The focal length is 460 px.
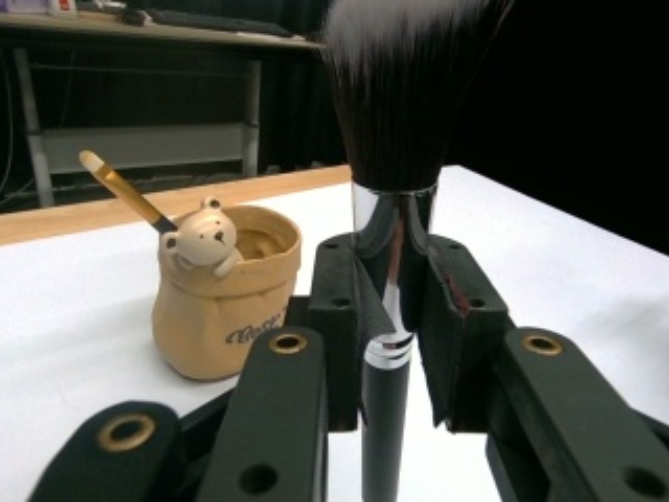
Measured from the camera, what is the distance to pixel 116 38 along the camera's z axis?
98.9cm

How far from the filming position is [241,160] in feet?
6.327

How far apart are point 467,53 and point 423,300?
4.8cm

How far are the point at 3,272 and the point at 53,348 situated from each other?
96 mm

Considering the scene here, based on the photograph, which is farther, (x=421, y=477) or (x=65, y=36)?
(x=65, y=36)

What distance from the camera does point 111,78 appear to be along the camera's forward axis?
151.6cm

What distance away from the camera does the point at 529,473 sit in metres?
0.064

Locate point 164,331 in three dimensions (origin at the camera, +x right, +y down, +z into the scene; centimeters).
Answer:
(-9.3, 4.4, 25.0)

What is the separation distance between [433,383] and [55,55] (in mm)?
1686

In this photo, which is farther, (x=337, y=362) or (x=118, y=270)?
(x=118, y=270)

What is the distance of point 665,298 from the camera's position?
0.414 metres

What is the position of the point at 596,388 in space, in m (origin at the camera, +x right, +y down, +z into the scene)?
(0.035, 0.018, 0.060)

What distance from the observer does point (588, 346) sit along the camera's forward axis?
335 millimetres

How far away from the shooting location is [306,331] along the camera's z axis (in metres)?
0.074

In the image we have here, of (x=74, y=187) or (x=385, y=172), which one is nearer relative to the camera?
(x=385, y=172)

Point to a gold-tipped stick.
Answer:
(122, 191)

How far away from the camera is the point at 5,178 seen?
5.218 ft

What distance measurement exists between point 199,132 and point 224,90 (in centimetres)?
18.7

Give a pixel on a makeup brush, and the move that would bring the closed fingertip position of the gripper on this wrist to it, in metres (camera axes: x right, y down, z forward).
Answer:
[391, 220], offset (-0.001, -0.013, -0.027)
